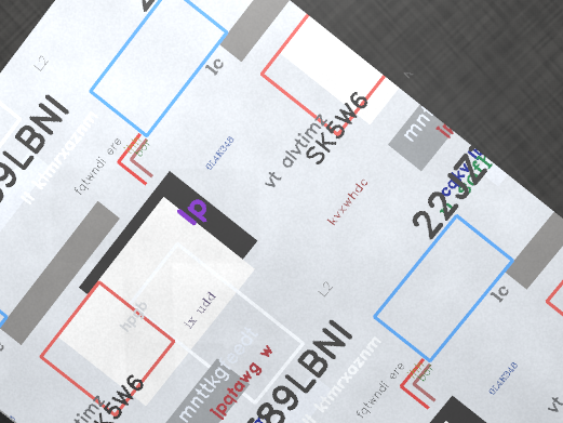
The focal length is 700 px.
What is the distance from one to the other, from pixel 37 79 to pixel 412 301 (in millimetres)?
140

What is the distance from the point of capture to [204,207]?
0.22 metres

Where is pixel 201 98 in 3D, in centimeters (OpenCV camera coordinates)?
(-2.6, -3.6, 22.3)

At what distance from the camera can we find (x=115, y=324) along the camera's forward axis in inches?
8.86

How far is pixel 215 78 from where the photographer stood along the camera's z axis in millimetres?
223

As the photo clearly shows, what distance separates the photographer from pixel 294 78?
22.2 centimetres

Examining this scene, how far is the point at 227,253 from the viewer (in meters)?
0.22

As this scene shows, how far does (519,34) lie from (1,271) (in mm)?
188

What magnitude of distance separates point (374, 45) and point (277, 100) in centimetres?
4.0

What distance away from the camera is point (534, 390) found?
0.738 feet

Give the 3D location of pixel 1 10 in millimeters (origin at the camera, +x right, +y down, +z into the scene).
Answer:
(-95, -68, 234)

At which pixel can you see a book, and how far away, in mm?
(264, 261), 224 mm

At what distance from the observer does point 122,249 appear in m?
0.22

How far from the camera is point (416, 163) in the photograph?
0.732 ft
